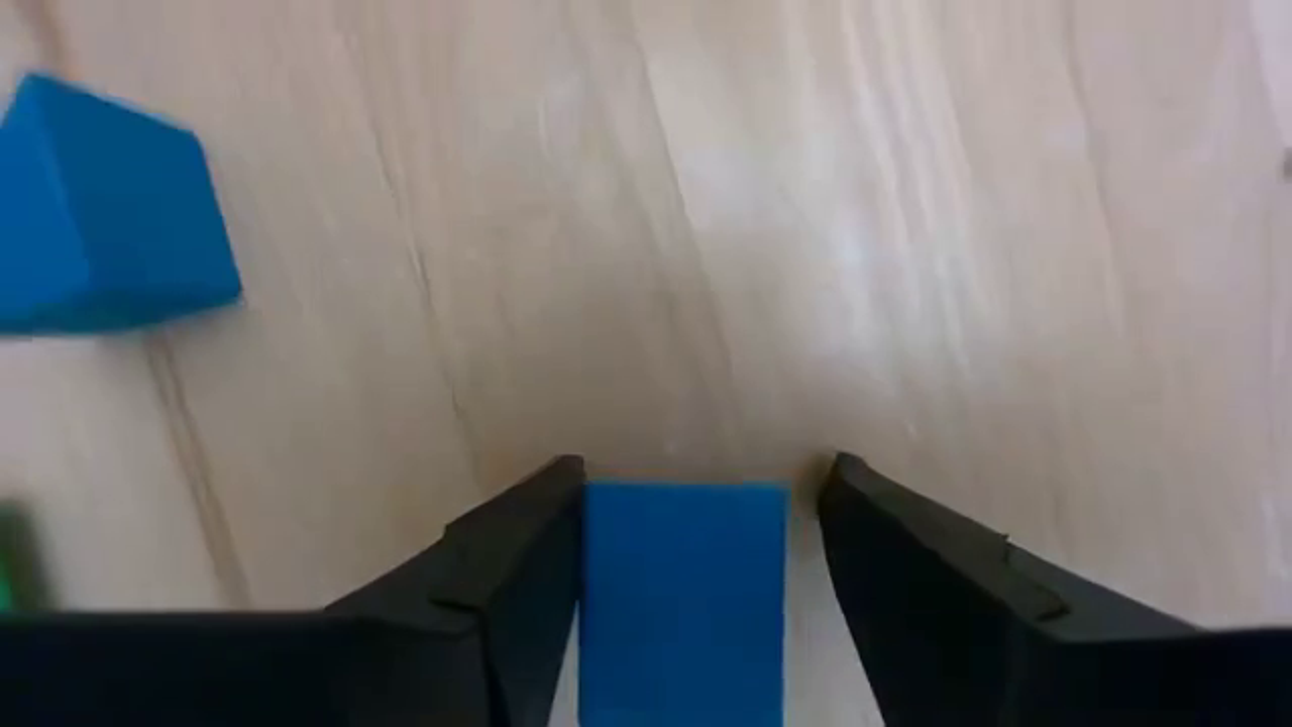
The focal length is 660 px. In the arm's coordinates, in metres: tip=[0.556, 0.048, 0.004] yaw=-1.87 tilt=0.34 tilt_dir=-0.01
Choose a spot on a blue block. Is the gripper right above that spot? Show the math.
Blue block: pixel (685, 588)
Where the gripper would land: (709, 477)
Error right in the picture ≈ -0.004 m
Error up in the picture ≈ -0.012 m
Picture right, in the arm's axes = (cos(yaw), sin(yaw)) = (cos(-1.87), sin(-1.87)) = (-0.295, -0.956)
Picture up, in the arm's axes = (-sin(yaw), cos(yaw)) = (0.956, -0.295)
Move = error right · picture right + error up · picture up = -0.004 · (-0.295, -0.956) + (-0.012) · (0.956, -0.295) = (-0.010, 0.007) m
Target = tip + move = (0.556, 0.048) + (-0.010, 0.007) = (0.546, 0.055) m
Distance to move = √((-0.010)² + 0.007²) = 0.012 m
Lined up (within 0.02 m)? 0.012 < 0.02, so yes
